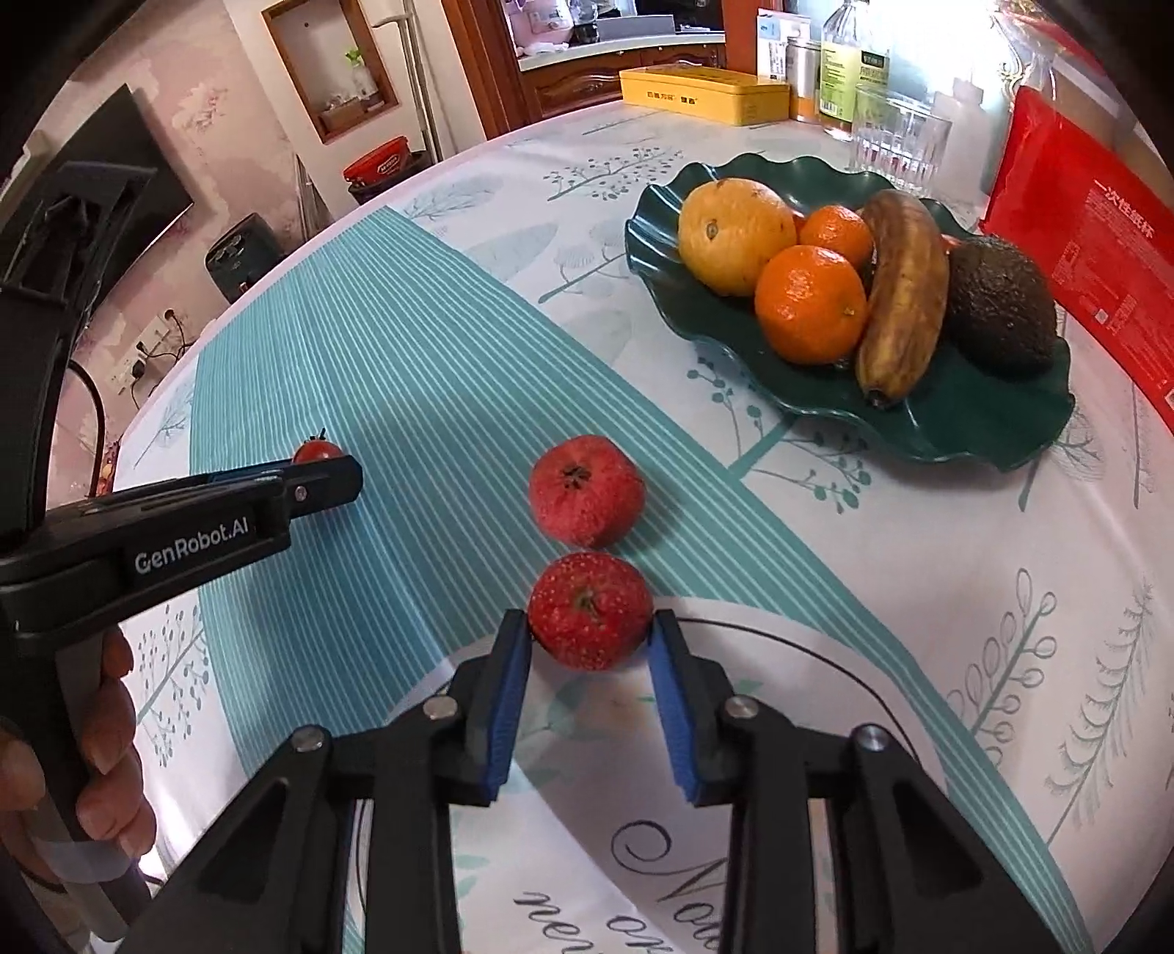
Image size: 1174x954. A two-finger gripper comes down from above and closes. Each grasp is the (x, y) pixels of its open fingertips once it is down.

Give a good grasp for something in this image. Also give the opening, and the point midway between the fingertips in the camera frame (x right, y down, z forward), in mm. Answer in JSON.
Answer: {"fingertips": [[510, 540], [673, 481]], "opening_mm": 55, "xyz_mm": [1, 2, 142]}

